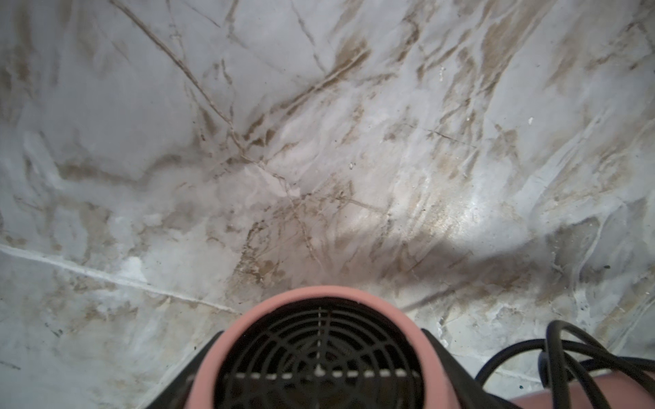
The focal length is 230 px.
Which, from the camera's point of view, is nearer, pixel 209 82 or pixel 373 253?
pixel 209 82

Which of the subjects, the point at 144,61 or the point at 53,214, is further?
the point at 53,214

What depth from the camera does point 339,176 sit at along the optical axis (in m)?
0.14

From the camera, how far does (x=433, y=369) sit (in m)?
0.07

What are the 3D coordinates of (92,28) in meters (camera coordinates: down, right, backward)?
(-0.084, -0.112, -0.111)

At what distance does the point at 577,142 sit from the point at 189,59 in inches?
8.82

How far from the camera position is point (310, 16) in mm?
114

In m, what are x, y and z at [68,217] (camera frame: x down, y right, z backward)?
(0.002, -0.153, -0.137)

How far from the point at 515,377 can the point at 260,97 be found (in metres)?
0.28

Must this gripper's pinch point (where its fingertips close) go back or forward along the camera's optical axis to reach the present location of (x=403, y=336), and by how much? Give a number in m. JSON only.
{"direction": "back", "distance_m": 0.019}

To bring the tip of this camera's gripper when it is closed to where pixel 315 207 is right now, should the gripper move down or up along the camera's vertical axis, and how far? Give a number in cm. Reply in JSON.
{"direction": "up", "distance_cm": 5.4}

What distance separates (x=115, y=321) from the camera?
0.525 ft

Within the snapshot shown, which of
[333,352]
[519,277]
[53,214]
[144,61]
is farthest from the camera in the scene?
[519,277]

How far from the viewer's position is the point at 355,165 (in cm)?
13.6

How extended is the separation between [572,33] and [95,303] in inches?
12.65

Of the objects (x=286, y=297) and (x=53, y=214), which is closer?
(x=286, y=297)

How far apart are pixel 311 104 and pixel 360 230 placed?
7.6 centimetres

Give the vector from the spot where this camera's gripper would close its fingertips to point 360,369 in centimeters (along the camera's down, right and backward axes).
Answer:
(-0.7, 1.1, 2.7)

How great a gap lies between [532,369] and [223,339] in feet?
0.82

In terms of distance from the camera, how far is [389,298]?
0.16 metres

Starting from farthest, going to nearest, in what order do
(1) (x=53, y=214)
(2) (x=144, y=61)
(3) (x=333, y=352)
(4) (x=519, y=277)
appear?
(4) (x=519, y=277)
(1) (x=53, y=214)
(2) (x=144, y=61)
(3) (x=333, y=352)

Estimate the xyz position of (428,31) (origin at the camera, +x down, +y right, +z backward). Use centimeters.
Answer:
(-8.7, 5.4, -11.8)

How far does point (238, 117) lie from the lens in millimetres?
126

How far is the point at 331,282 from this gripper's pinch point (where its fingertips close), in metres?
0.06

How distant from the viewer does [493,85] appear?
127 mm

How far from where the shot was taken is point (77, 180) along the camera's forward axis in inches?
5.18

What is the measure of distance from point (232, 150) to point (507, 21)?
0.520ft
